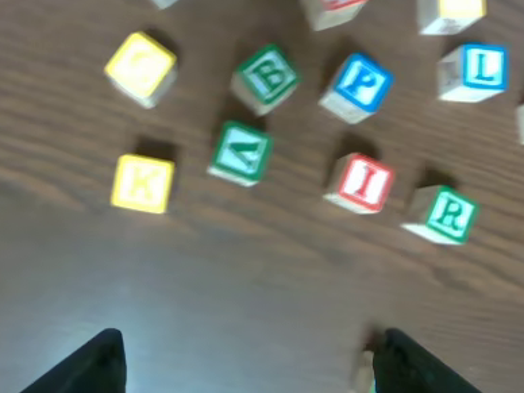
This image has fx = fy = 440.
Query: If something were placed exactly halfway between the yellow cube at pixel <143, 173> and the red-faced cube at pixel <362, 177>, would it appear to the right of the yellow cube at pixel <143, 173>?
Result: yes
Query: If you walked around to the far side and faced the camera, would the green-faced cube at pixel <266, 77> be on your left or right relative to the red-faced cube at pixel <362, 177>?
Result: right
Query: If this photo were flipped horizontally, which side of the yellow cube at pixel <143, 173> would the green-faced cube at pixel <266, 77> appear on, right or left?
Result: left
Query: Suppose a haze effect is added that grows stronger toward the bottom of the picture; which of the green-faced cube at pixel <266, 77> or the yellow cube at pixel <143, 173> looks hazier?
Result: the yellow cube
